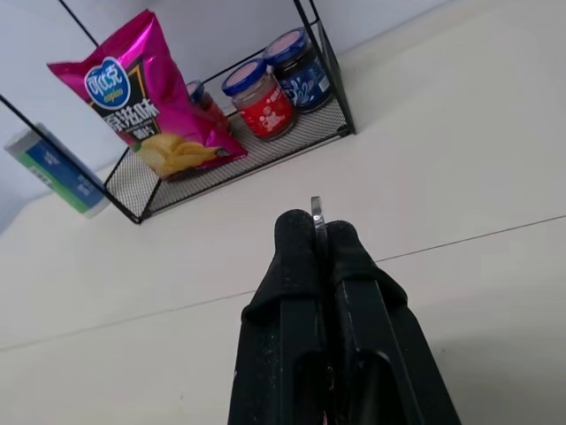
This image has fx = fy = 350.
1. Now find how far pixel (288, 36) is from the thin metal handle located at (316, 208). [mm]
367 millimetres
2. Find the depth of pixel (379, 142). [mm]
Its depth is about 334 millimetres.
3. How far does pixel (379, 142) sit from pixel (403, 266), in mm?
Looks like 147 millimetres.
